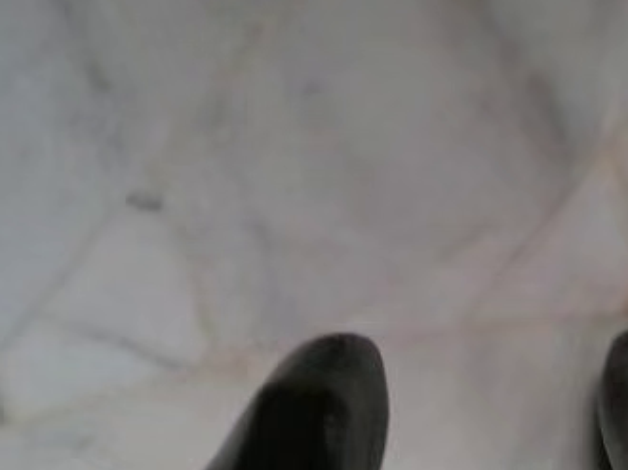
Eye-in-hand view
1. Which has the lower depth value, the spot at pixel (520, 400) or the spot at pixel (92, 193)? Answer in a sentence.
The nearer one is the spot at pixel (520, 400).
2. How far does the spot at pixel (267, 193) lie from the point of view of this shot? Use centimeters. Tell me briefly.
Depth: 71 centimeters.
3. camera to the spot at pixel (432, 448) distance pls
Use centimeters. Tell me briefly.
63 centimeters or so.
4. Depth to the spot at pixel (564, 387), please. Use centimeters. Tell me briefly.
Around 62 centimeters.
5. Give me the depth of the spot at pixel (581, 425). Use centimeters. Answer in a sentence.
I'd say 61 centimeters.
